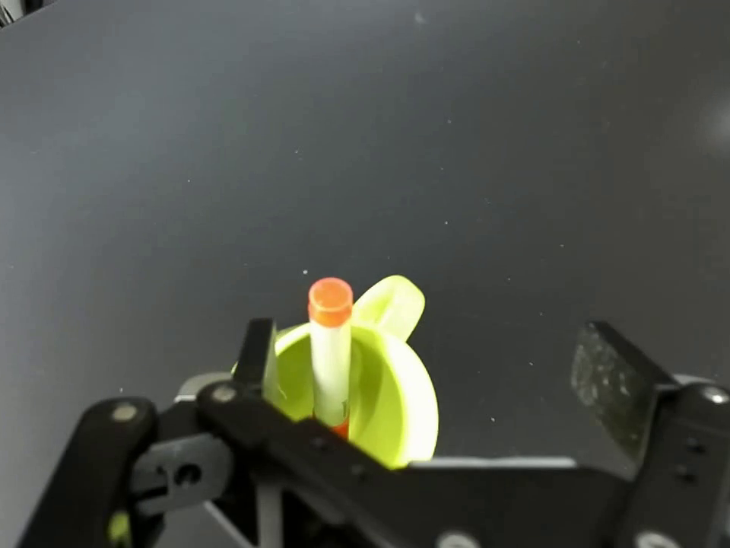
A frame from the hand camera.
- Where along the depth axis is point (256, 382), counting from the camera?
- Roughly 12.3 cm.
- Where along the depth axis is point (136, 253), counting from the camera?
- Roughly 30.1 cm.
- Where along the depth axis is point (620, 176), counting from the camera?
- Roughly 42.1 cm.
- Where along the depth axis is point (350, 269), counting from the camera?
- Roughly 34.2 cm.
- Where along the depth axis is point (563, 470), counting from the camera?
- Roughly 9.8 cm.
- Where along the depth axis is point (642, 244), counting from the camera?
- Roughly 41.9 cm.
